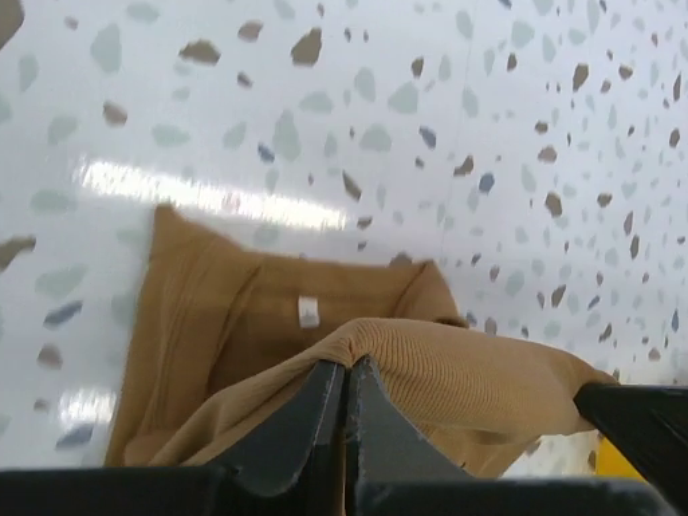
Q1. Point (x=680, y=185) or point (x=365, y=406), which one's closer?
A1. point (x=365, y=406)

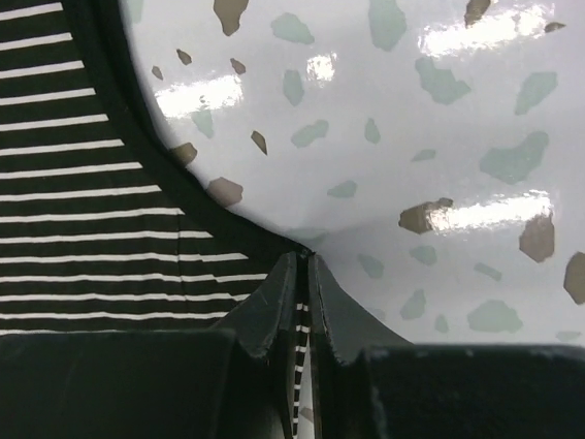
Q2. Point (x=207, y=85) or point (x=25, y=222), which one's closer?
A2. point (x=207, y=85)

